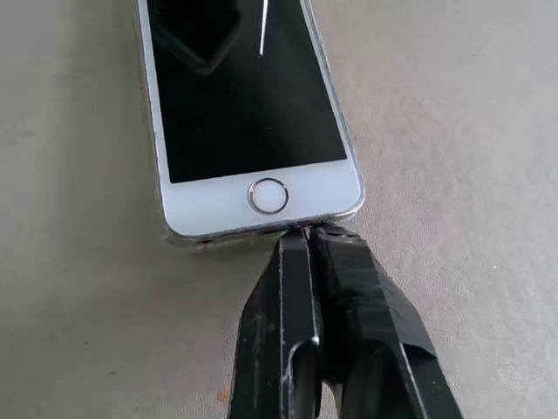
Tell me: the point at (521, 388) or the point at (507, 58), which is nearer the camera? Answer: the point at (521, 388)
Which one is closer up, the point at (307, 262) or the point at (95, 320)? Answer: the point at (307, 262)
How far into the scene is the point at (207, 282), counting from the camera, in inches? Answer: 4.0 inches
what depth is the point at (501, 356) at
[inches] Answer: 4.0 inches
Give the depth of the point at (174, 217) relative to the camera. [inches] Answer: 3.6 inches
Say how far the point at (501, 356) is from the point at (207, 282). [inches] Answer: 3.6 inches
